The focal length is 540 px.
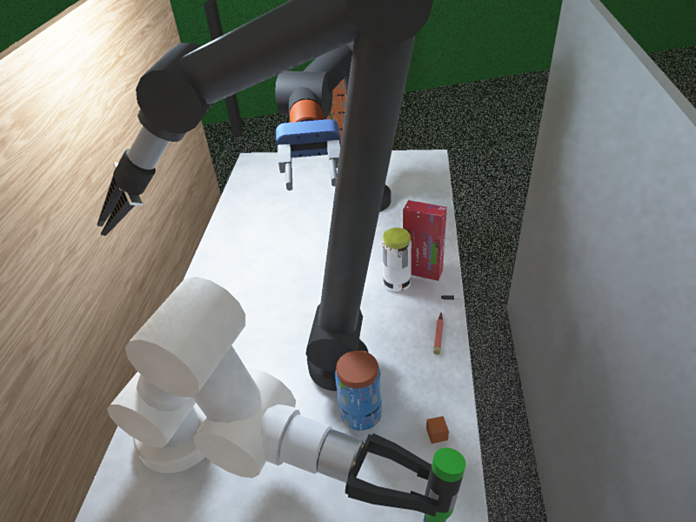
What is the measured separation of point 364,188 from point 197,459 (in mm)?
546

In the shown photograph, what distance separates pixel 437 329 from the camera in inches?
43.38

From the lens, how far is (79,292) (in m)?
1.05

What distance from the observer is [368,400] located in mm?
894

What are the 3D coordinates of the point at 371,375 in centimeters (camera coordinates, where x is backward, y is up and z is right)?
(-87.4, -18.4, 3.7)

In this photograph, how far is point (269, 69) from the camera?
67.7 centimetres

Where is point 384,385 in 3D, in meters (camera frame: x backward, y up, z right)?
(-1.022, -0.235, 0.070)

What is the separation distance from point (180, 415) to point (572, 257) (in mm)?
936

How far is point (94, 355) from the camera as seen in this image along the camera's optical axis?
110.3cm

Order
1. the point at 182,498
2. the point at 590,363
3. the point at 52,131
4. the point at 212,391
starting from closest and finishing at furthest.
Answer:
the point at 212,391
the point at 182,498
the point at 52,131
the point at 590,363

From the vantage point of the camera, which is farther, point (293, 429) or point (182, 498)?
point (182, 498)

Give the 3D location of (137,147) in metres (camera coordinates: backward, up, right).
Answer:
(-0.802, 0.168, -0.312)

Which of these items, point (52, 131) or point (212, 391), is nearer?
point (212, 391)

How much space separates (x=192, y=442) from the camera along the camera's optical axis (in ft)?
3.01

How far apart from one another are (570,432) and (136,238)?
1.12 meters

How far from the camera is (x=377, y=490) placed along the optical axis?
0.72m

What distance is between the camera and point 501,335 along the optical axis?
199.8 cm

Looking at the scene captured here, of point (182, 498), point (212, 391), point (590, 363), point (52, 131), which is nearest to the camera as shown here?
point (212, 391)

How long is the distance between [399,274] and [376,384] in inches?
13.29

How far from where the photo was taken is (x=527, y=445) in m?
1.67

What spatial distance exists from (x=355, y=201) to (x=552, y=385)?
0.97 m

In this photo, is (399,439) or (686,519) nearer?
(686,519)

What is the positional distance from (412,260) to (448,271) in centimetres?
9.5
